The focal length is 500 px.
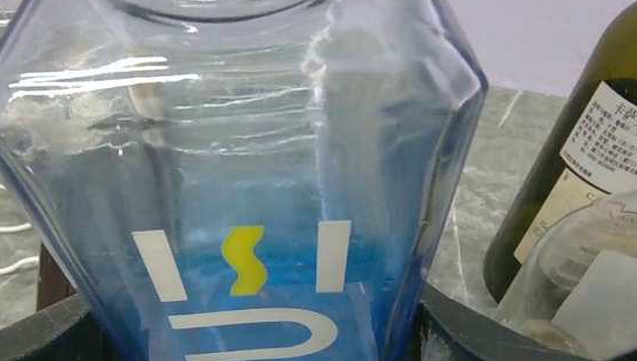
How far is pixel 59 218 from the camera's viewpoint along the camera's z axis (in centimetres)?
6.5

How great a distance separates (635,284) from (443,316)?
20.9 centimetres

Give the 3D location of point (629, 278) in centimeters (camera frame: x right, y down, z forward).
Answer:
(15.6, 4.9, 25.6)

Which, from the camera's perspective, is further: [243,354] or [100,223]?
[243,354]

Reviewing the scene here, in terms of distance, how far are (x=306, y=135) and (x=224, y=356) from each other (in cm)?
5.1

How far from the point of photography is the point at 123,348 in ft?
0.300

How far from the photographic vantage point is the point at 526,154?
456mm

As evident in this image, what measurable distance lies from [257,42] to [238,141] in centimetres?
1.3

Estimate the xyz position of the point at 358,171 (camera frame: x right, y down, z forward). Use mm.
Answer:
(5, -1, 64)

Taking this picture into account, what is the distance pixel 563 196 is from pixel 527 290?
71 mm

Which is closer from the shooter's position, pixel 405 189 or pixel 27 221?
pixel 405 189

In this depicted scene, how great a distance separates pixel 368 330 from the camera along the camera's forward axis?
0.297 ft

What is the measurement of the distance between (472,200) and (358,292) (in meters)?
0.354

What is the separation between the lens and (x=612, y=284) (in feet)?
0.865

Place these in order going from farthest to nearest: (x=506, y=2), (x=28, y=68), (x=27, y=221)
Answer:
(x=506, y=2), (x=27, y=221), (x=28, y=68)

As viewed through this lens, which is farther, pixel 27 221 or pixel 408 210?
pixel 27 221

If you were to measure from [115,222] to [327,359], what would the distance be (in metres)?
0.050

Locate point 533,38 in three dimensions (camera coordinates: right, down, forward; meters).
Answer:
(0.201, -0.132, 0.486)

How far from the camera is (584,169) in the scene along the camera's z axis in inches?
9.85

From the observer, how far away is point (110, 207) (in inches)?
2.55

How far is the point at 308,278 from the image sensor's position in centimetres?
7.6

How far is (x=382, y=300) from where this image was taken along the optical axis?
0.276ft

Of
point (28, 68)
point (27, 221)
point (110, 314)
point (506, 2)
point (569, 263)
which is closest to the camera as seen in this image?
point (28, 68)
